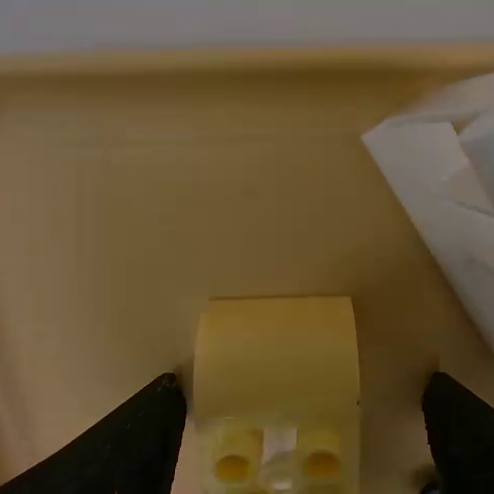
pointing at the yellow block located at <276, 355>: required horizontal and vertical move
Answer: 0.5 centimeters to the left and 1.9 centimeters up should do it.
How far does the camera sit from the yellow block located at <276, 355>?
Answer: I'd estimate 7.9 centimeters.
